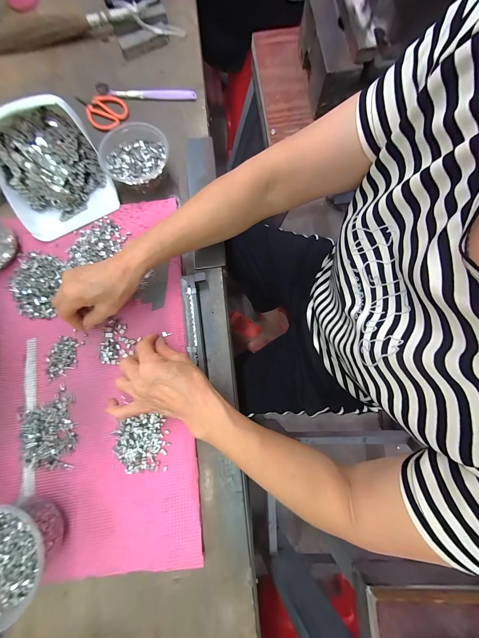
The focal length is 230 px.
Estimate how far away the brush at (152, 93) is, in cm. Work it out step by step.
Edges: (96, 90), (197, 97)
Real size across the view ≈ 19.0 cm
Size in pixels = sqrt((197 - 96)^2 + (97 - 90)^2) = 101 px
Distance = focal length * real size / size in pixels = 230 * 19.0 / 101 = 43.3 cm
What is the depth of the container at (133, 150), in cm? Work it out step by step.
Edges: (98, 153), (169, 153)
Real size across the view ≈ 11.7 cm
Size in pixels = 169 - 98 = 71 px
Distance = focal length * real size / size in pixels = 230 * 11.7 / 71 = 37.9 cm
